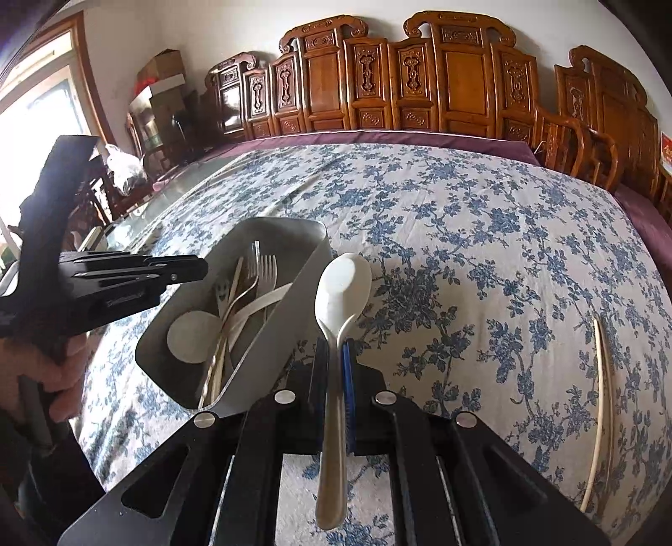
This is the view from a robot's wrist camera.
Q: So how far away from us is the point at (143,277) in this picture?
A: 5 inches
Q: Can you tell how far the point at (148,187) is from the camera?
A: 53 inches
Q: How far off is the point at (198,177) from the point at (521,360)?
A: 34 inches
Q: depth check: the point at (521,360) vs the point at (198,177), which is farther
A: the point at (198,177)
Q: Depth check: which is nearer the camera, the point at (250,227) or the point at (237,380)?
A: the point at (237,380)
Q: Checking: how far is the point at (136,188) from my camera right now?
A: 52 inches
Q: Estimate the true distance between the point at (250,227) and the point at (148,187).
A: 67 inches
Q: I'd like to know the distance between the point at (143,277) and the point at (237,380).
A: 4 inches
